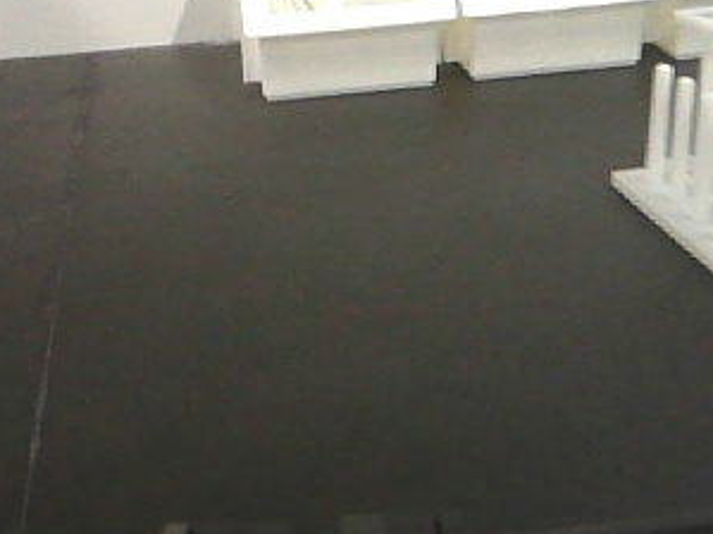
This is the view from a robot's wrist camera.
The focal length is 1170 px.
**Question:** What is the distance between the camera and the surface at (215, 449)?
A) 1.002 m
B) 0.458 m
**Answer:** B

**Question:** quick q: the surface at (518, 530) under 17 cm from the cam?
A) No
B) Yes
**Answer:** A

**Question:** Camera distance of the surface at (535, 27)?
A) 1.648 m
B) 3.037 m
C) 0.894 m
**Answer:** C

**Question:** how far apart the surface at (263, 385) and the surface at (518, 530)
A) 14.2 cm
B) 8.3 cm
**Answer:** A

